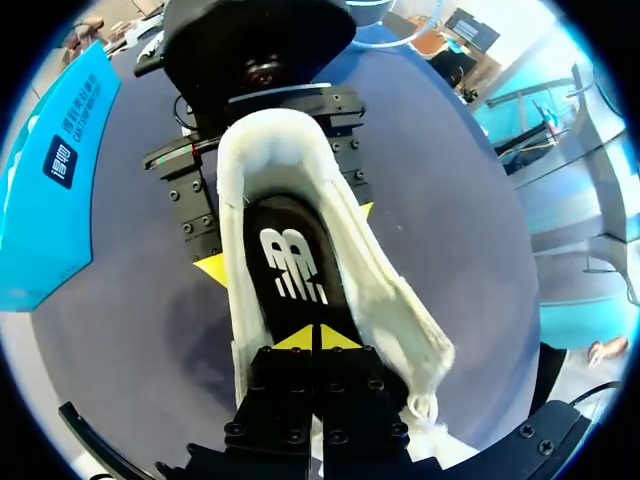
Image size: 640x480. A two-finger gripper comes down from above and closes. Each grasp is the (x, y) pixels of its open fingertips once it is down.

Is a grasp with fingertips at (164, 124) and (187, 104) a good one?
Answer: Yes

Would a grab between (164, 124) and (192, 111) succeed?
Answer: Yes

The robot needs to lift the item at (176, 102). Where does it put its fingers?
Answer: [[166, 117], [186, 108]]

